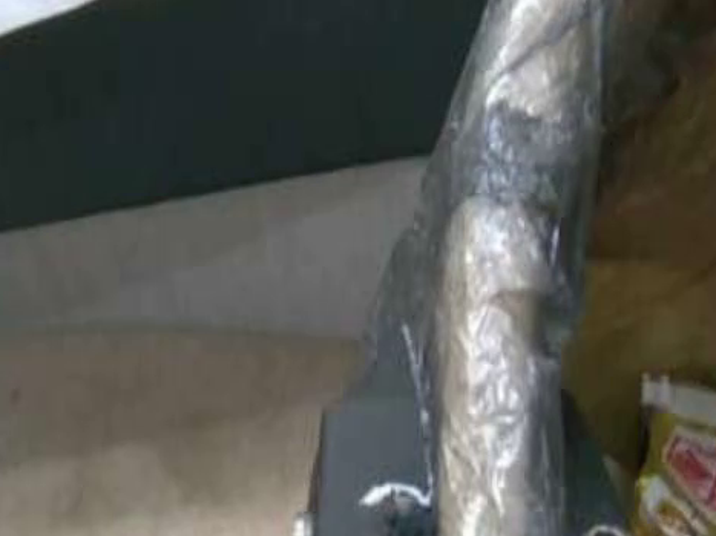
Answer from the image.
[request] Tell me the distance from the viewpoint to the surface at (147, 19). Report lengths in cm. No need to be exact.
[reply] 41
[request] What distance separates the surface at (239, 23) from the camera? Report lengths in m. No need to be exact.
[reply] 0.42
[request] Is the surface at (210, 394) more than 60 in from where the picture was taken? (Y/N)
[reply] N.
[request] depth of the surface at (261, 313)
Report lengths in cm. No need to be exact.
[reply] 59
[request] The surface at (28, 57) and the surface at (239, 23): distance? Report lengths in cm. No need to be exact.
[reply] 11
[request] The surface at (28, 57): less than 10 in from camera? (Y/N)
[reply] N.
